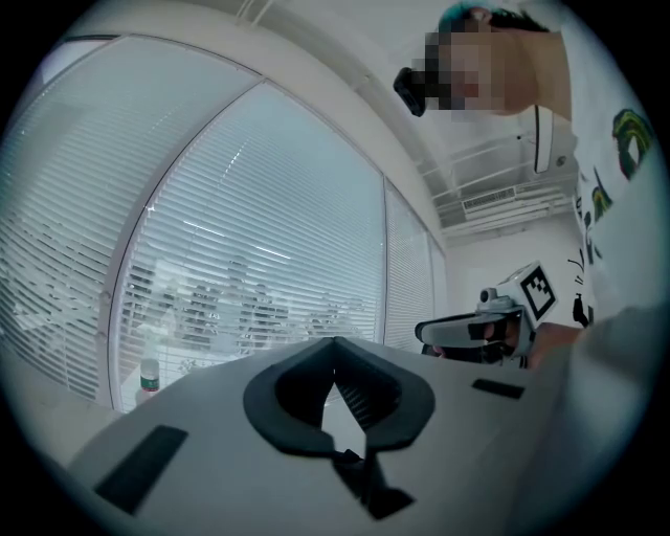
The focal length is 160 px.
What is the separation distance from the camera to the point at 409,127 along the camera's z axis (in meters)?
1.644

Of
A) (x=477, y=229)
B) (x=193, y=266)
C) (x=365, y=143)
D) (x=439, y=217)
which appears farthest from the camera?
(x=439, y=217)

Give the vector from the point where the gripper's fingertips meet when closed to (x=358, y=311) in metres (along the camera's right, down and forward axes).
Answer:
(0.105, 0.163, 0.645)

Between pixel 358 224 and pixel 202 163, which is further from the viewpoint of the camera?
pixel 358 224

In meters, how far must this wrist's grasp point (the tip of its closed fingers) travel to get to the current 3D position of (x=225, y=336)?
0.430

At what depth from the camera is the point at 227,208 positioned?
1.383 ft

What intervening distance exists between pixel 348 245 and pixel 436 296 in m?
1.668

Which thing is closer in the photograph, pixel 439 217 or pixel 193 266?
pixel 193 266

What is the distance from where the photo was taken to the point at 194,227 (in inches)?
13.70

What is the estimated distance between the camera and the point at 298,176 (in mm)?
624

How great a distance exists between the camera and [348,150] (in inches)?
36.33

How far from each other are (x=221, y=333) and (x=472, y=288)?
11.881 feet

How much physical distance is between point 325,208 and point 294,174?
0.669 ft

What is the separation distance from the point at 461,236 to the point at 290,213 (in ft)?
11.759

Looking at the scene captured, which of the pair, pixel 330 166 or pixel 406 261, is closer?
pixel 330 166

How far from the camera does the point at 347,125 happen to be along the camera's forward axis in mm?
977

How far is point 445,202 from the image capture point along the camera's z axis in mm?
2764

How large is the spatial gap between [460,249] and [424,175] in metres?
1.689

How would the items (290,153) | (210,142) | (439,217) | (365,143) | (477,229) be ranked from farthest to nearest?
1. (439,217)
2. (477,229)
3. (365,143)
4. (290,153)
5. (210,142)

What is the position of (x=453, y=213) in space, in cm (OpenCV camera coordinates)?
(253.0, -116.9, 282.2)

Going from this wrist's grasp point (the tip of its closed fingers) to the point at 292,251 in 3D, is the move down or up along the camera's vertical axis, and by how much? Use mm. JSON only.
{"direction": "up", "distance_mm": 111}

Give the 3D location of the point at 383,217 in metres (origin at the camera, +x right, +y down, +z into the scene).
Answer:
(0.345, -0.362, 1.077)

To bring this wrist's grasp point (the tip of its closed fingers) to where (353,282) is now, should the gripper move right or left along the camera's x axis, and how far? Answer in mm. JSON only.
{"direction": "right", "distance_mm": 78}

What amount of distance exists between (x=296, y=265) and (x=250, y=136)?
56.4 cm

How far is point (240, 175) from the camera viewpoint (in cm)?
45.4

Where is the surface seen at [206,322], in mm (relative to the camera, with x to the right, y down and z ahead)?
(-344, 148, 341)

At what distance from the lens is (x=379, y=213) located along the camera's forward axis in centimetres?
104.3
